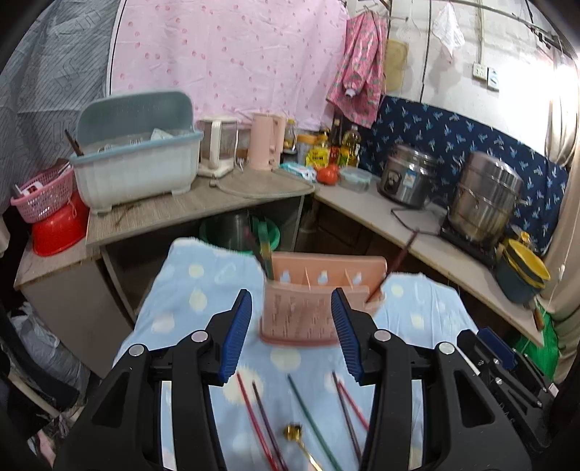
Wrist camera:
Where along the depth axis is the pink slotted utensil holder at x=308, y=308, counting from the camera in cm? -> 28.6 centimetres.
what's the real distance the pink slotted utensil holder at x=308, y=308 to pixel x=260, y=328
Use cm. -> 11.9 centimetres.
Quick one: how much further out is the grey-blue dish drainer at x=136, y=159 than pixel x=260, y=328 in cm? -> 9.0 centimetres.
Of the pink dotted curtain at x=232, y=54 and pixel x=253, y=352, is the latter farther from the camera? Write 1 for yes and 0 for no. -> 0
